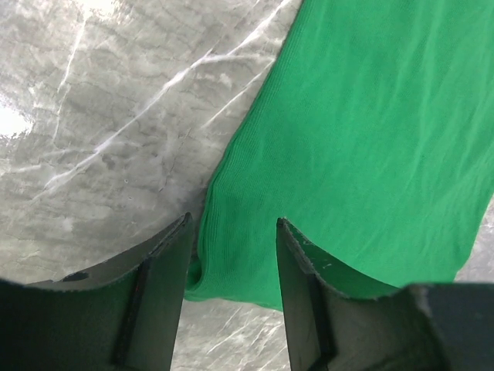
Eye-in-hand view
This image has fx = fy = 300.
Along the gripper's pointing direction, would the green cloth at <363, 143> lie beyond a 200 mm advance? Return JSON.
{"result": false}
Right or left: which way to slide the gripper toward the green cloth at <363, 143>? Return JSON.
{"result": "right"}
